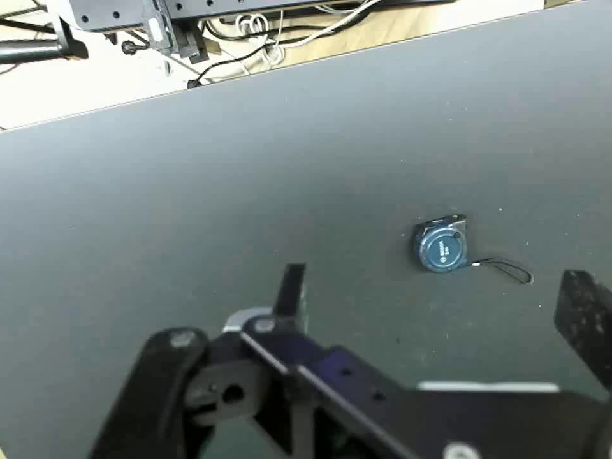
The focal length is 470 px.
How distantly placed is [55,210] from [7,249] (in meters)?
0.075

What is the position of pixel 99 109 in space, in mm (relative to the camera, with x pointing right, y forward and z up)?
(-212, 505, 124)

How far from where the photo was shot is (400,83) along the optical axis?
49.6 centimetres

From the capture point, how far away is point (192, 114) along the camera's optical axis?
0.506 metres

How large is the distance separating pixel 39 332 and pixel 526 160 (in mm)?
615

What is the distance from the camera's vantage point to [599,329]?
0.127m

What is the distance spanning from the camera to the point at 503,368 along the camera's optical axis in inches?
24.59

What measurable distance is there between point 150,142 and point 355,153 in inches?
8.67

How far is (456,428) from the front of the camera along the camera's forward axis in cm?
7.3

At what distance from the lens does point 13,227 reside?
0.548 metres

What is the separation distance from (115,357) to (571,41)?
0.648 m

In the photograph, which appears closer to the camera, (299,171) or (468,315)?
(299,171)

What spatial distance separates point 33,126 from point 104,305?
0.703 feet

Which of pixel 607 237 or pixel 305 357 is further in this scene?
pixel 607 237

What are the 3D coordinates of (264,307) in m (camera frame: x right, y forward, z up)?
(-0.051, 0.587, -0.097)

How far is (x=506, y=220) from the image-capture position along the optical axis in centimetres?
55.0

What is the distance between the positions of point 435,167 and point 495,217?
0.100 meters

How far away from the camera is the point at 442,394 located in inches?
3.63

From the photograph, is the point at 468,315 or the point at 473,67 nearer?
the point at 473,67

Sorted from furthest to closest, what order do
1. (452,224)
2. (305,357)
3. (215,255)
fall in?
(215,255), (452,224), (305,357)

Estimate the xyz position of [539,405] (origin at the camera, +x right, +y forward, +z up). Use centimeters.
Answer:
(4.6, 8.9, -3.5)

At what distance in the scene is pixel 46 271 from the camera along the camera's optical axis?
0.567 meters

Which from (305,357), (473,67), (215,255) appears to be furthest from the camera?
(215,255)
